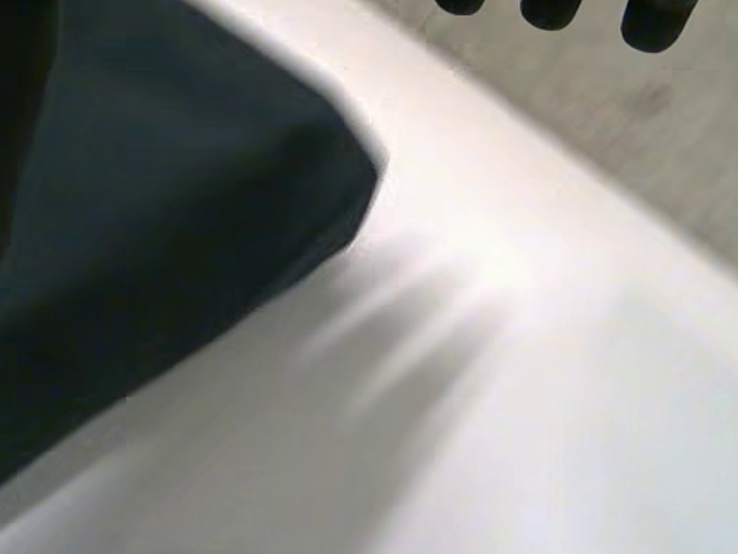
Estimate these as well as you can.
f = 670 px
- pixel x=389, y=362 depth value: 0.255 meters
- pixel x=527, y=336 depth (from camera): 0.316 meters
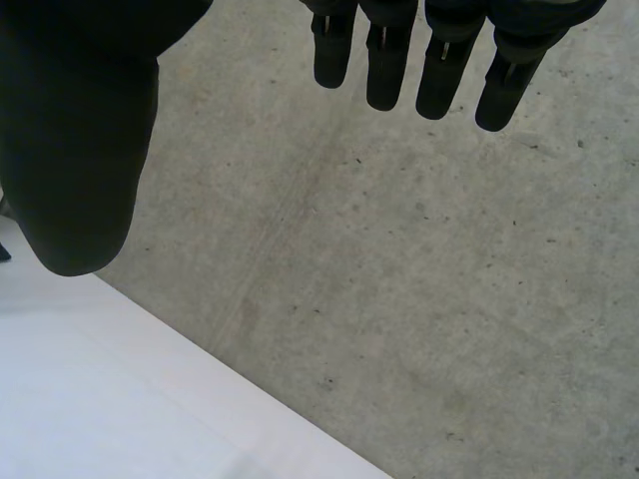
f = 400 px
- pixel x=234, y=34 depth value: 0.736 meters
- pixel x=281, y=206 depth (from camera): 0.695 meters
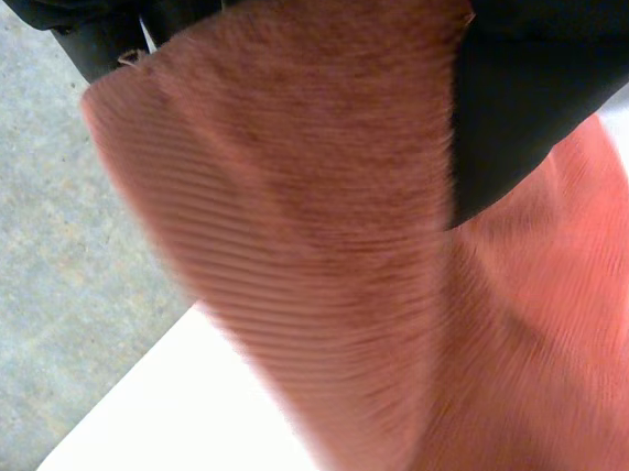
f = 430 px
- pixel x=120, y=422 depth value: 0.506 meters
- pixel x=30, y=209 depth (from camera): 0.546 meters
